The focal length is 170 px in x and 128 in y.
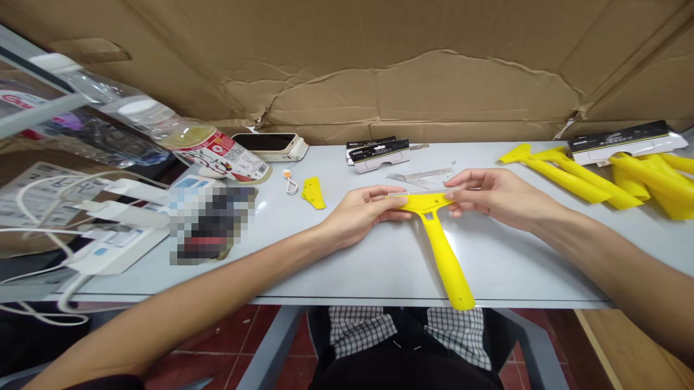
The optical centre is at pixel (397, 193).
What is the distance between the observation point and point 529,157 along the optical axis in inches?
13.44

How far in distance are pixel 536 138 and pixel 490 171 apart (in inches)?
11.86

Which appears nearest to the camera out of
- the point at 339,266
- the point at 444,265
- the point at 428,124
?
the point at 444,265

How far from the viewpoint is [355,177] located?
0.348 metres

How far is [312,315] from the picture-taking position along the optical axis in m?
0.431

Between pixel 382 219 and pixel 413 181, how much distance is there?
0.118 meters

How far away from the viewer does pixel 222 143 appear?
27.1 centimetres

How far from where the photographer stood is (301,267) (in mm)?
224

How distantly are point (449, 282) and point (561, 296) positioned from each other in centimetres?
14.8

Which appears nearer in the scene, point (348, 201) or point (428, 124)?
point (348, 201)

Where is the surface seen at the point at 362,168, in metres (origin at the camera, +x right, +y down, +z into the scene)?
(-0.067, -0.063, 0.333)

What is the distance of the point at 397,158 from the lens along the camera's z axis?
342mm

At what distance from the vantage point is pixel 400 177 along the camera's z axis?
1.106 ft

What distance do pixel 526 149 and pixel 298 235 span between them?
0.451 m

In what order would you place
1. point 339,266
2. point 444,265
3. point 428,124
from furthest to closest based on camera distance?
point 428,124 > point 339,266 > point 444,265

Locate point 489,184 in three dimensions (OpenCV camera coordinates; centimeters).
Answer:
(11.9, -1.6, 22.4)

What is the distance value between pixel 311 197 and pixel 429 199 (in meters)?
0.217

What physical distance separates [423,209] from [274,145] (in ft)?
1.439

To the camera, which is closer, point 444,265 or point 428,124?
point 444,265

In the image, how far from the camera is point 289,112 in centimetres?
36.0

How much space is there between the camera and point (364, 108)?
349 millimetres

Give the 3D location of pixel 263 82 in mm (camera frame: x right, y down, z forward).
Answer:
(-243, -267, 316)
